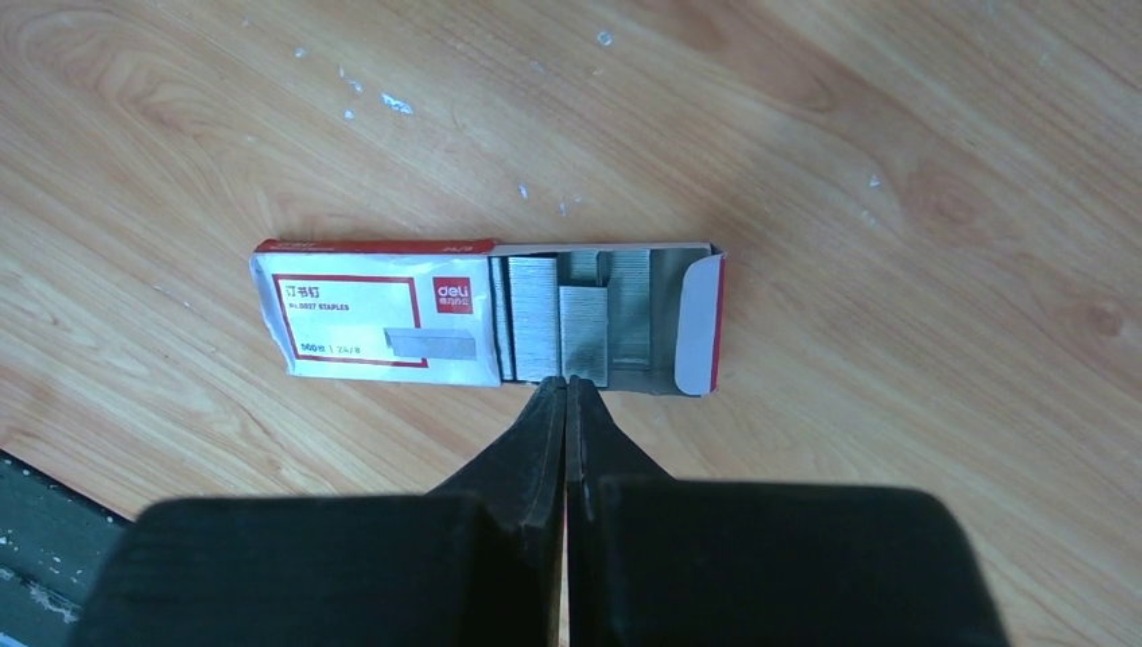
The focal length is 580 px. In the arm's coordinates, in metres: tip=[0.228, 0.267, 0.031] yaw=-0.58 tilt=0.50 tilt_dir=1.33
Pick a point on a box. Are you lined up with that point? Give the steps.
Box: pixel (393, 310)
Spot straight below the gripper: (556, 358)
Error right in the image ≈ -0.041 m
Error up in the image ≈ 0.017 m
Image right, in the arm's axes = (cos(yaw), sin(yaw)) = (cos(-0.58), sin(-0.58)) = (0.836, -0.548)
Image up, in the arm's axes = (-sin(yaw), cos(yaw)) = (0.548, 0.836)
Move = error right × image right + error up × image up = -0.041 × (0.836, -0.548) + 0.017 × (0.548, 0.836) = (-0.025, 0.037) m
New position = tip + move = (0.228, 0.267) + (-0.025, 0.037) = (0.203, 0.304) m
Distance to move = √((-0.025)² + 0.037²) = 0.045 m
Lined up (within 0.02 m)? 0.045 ≥ 0.02, so no
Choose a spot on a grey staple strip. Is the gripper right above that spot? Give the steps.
Grey staple strip: pixel (581, 299)
Spot straight below the gripper: (556, 358)
Error right in the image ≈ 0.009 m
Error up in the image ≈ 0.023 m
Image right, in the arm's axes = (cos(yaw), sin(yaw)) = (cos(-0.58), sin(-0.58)) = (0.836, -0.548)
Image up, in the arm's axes = (-sin(yaw), cos(yaw)) = (0.548, 0.836)
Move = error right × image right + error up × image up = 0.009 × (0.836, -0.548) + 0.023 × (0.548, 0.836) = (0.020, 0.014) m
New position = tip + move = (0.228, 0.267) + (0.020, 0.014) = (0.248, 0.281) m
Distance to move = √(0.020² + 0.014²) = 0.024 m
Lined up (within 0.02 m)? 0.024 ≥ 0.02, so no
